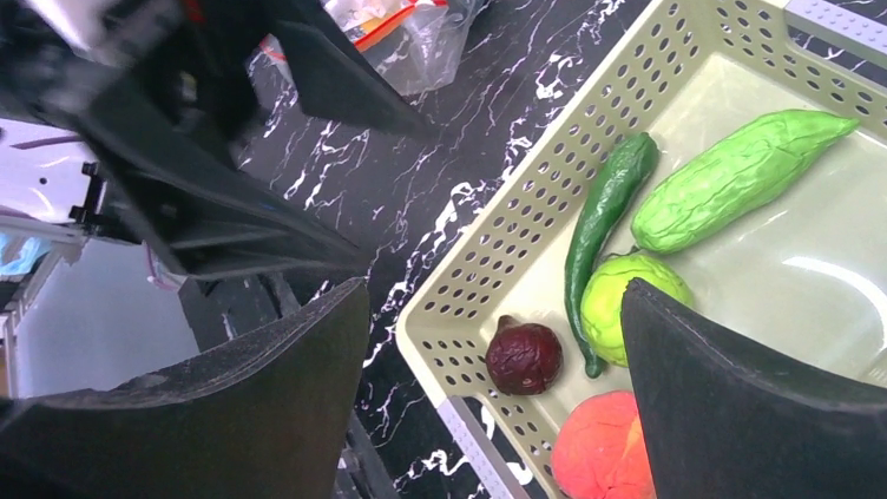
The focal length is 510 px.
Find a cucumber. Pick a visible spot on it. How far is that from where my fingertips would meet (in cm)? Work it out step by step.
Where the fingertips would meet: pixel (494, 286), depth ~ 14.9 cm
Cucumber: pixel (751, 165), depth ~ 28.0 cm
Ahead = object depth - fingertip depth = 28.0 - 14.9 = 13.1 cm
Right of the fingertips ~ 14.0 cm
Down from the fingertips ~ -4.9 cm
Straight-line distance = sqrt(ahead**2 + right**2 + down**2) = sqrt(13.1**2 + 14.0**2 + (-4.9)**2) = 19.8 cm
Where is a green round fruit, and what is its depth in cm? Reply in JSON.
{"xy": [609, 281], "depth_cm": 28.5}
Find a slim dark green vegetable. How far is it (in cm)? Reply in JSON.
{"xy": [630, 163], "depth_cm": 33.1}
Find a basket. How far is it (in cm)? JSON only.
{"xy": [848, 275], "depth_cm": 27.8}
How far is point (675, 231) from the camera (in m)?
0.296
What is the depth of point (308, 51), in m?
0.263
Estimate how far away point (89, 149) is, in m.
0.175
